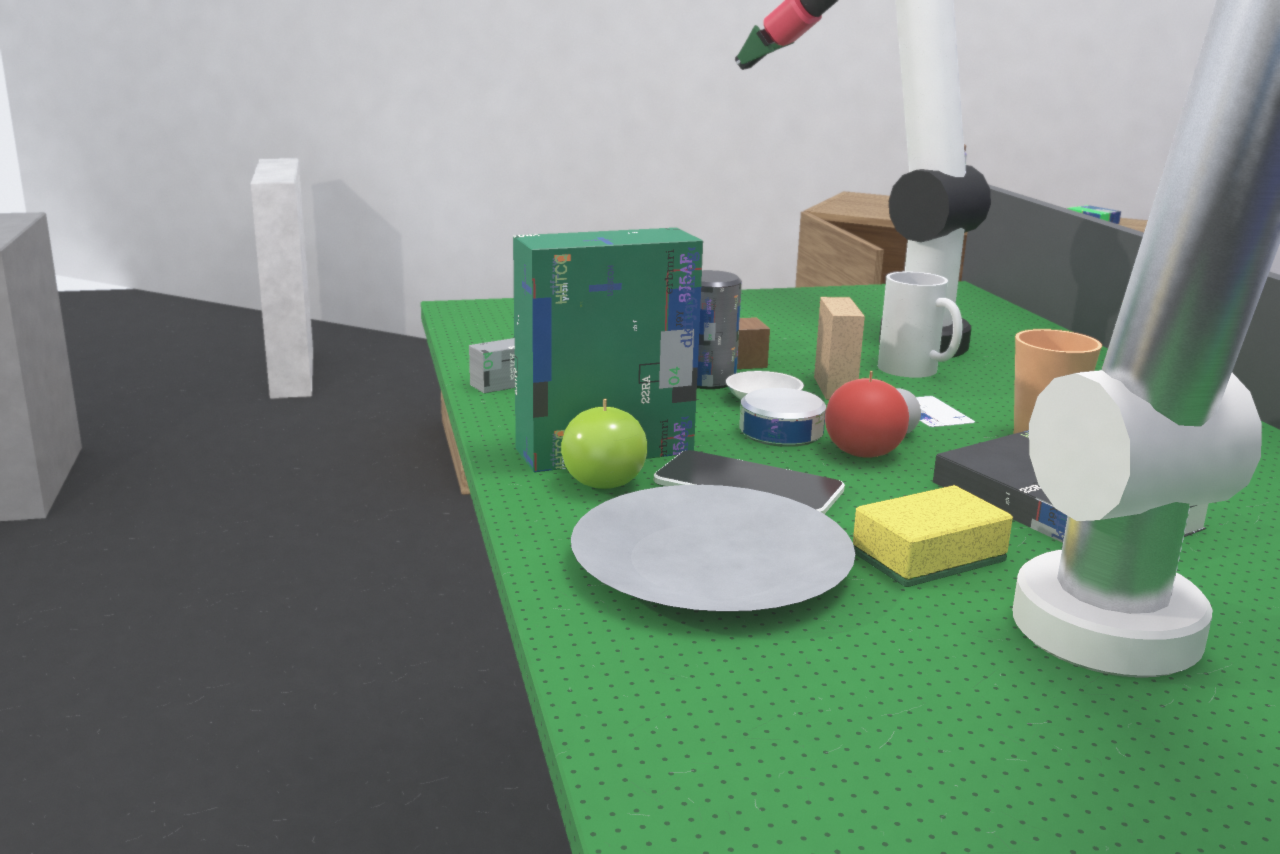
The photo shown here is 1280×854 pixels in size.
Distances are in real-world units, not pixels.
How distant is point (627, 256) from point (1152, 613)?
513 millimetres

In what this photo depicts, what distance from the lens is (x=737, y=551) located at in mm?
926

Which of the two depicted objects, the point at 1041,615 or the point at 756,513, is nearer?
the point at 1041,615

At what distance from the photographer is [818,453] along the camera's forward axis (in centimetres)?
113.7

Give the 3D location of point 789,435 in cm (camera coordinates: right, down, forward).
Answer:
(14.6, 0.8, 114.4)

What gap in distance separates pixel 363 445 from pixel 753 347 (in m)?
2.40

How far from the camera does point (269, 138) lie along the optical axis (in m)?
4.68

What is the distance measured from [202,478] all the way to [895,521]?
279.2cm

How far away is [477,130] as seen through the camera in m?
4.26

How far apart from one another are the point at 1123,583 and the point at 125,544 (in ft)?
8.75

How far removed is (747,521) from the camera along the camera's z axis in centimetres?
97.1

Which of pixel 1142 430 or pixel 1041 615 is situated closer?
pixel 1142 430

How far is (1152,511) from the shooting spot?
0.76m

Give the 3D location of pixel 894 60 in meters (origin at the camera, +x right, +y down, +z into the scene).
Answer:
(0.770, -1.109, 3.556)

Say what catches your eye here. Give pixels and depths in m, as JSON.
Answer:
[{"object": "can", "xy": [718, 328], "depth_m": 1.283}]

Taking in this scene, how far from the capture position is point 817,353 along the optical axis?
1.34 meters

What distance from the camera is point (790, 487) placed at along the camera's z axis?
1.04 metres
